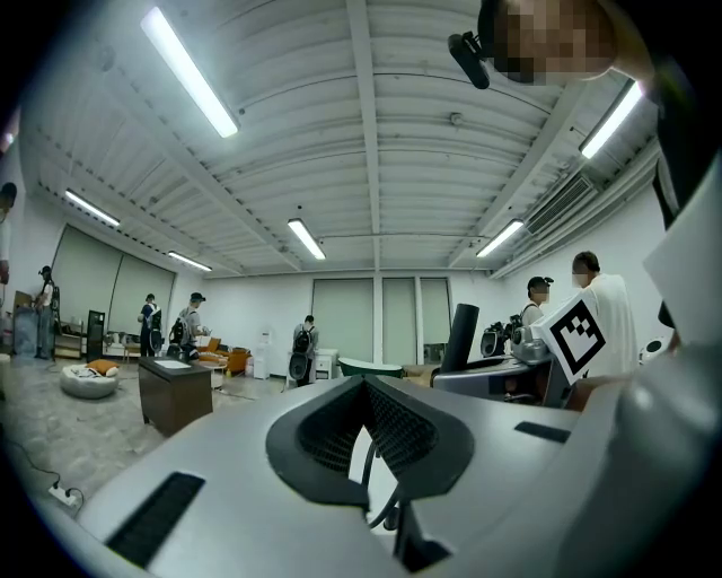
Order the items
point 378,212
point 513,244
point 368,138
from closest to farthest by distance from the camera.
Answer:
point 368,138
point 378,212
point 513,244

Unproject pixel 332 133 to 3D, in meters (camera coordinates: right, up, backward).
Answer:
(-0.260, 1.422, -1.229)

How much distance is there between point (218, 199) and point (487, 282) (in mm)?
5395

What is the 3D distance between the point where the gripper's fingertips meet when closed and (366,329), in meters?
3.865

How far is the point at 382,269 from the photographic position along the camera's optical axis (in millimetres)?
3896

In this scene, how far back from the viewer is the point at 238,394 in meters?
2.328

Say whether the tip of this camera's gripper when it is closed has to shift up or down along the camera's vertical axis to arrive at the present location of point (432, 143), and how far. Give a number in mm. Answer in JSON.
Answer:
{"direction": "up", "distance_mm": 1453}

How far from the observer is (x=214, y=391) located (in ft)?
7.160

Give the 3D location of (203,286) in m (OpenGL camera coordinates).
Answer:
(-5.124, 0.088, -4.402)

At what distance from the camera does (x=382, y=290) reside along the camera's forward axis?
4.016 m

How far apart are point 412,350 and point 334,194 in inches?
134.83

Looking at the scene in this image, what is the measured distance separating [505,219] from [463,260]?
1.483 meters

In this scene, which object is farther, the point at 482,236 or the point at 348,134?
the point at 482,236

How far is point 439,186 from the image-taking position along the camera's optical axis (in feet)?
5.938

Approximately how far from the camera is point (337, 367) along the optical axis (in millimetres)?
3635

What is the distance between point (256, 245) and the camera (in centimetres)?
322.2

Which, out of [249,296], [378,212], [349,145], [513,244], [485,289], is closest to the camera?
[349,145]

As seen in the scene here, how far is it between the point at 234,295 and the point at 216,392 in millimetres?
2915

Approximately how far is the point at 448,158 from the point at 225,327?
6.004 m

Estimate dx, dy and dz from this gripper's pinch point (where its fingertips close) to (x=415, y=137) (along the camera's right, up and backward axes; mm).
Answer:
(503, 1466, -1122)

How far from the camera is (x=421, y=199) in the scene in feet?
6.728

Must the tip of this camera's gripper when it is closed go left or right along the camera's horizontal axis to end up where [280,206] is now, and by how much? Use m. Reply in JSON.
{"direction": "left", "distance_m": 1.155}

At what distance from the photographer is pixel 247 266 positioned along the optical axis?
4.290 meters

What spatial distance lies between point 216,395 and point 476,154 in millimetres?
4858

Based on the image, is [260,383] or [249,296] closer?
[260,383]

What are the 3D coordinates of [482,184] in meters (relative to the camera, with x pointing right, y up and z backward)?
(1.504, 1.293, -1.649)

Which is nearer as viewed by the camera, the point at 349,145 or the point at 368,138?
the point at 368,138
